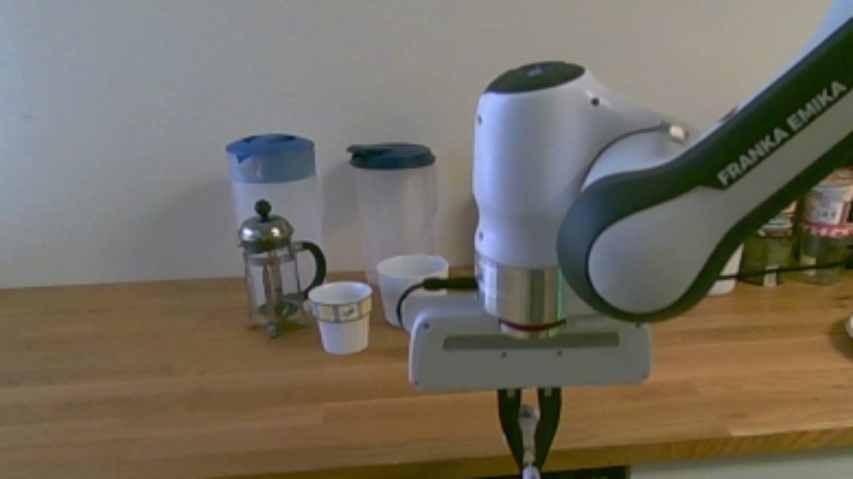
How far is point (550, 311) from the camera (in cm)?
65.4
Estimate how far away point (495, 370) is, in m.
0.710
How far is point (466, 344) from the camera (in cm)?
69.8
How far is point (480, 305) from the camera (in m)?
0.677
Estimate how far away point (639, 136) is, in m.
0.592
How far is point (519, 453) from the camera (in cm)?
77.0
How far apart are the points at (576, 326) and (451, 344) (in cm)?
10.0
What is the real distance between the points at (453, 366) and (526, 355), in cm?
5.9
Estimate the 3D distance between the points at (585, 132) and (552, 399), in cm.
23.8
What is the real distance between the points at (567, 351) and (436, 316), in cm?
10.9
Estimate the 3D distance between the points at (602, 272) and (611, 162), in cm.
9.4
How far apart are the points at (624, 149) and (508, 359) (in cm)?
19.9
